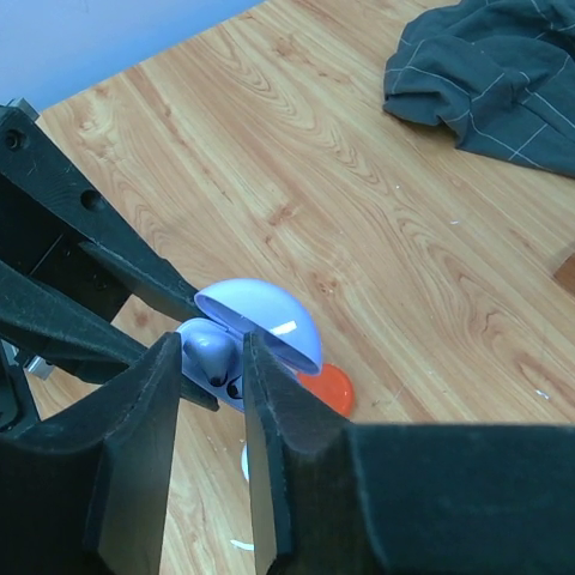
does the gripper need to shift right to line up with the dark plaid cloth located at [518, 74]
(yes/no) yes
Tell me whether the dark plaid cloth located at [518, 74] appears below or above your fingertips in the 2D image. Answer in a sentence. In the 2D image, the dark plaid cloth located at [518, 74] is above the fingertips.
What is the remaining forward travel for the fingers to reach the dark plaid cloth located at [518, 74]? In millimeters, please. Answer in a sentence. The fingertips would draw level with the dark plaid cloth located at [518, 74] after a forward move of 347 millimeters.
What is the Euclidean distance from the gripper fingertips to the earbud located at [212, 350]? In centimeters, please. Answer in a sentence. The gap from the gripper tips to the earbud located at [212, 350] is around 0.4 centimeters.
